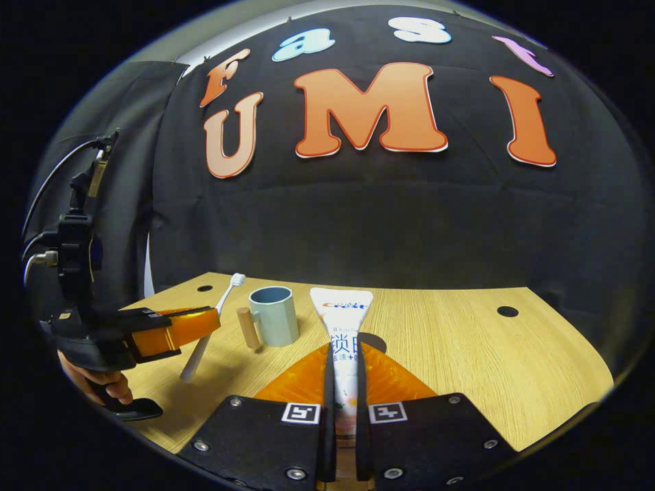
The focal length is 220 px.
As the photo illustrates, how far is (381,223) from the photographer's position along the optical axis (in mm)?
476

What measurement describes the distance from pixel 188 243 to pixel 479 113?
0.999 meters

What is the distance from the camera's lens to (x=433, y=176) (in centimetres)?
39.5

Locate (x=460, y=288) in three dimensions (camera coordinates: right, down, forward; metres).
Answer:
(0.325, 0.118, 0.455)

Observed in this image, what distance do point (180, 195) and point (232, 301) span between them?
1.724ft

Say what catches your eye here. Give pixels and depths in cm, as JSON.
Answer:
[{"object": "toothpaste", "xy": [342, 334], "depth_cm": 13.6}]

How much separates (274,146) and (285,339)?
51.2 cm

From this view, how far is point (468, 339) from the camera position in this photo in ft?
0.905

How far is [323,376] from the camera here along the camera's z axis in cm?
9.5

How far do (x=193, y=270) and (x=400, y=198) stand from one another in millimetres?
778

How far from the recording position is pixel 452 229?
419 mm

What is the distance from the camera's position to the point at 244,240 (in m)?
0.641

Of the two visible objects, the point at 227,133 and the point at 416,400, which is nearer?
the point at 416,400

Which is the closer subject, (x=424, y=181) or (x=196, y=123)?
(x=424, y=181)

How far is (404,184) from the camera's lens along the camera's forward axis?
42.5 centimetres

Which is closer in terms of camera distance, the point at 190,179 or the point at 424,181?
the point at 424,181

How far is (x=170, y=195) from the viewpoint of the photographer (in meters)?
0.676

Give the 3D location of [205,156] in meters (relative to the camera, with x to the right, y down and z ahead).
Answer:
(-0.436, -0.358, 0.627)
